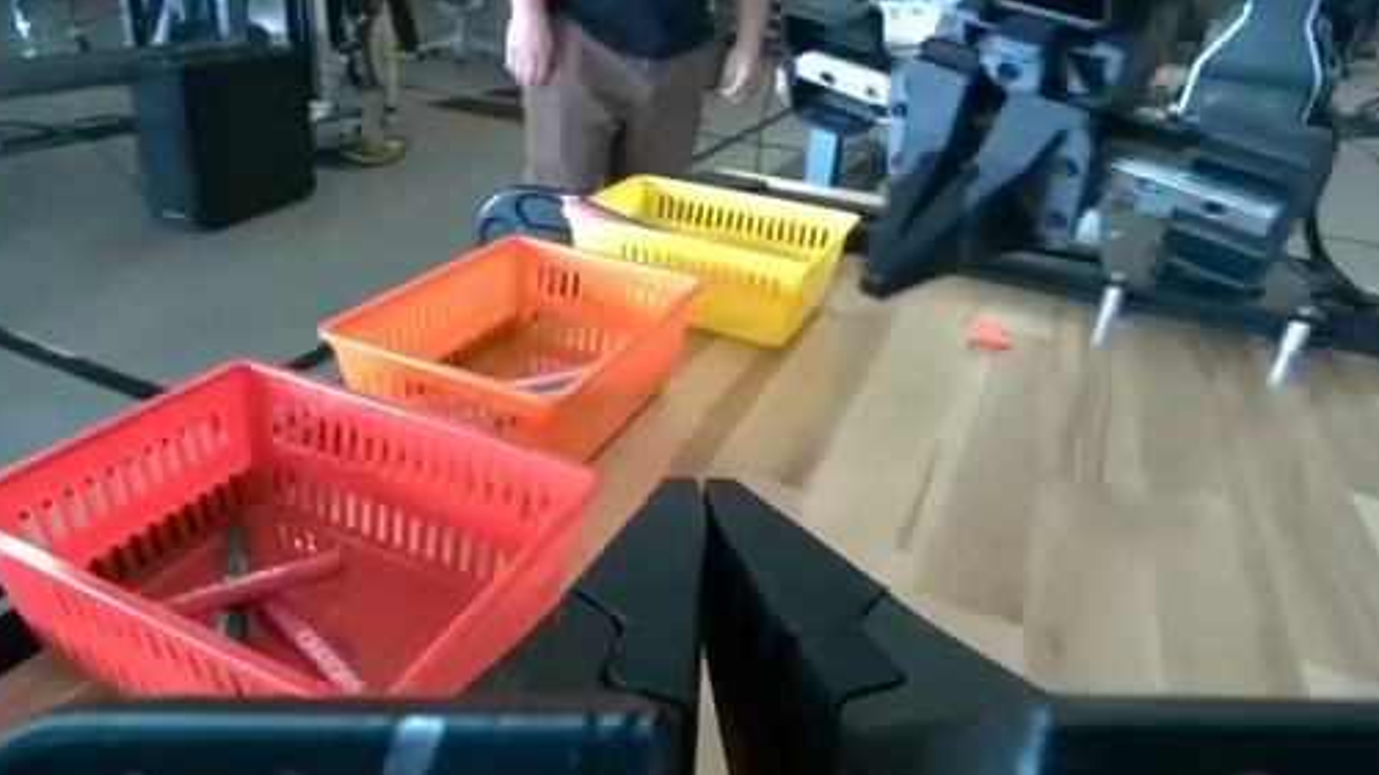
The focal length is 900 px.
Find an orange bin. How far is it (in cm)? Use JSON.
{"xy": [530, 310], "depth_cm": 48.6}
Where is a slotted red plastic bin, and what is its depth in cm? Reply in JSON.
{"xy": [260, 453], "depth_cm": 33.5}
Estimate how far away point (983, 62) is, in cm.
33.6
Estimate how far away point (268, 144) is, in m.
3.31
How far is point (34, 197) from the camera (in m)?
3.39
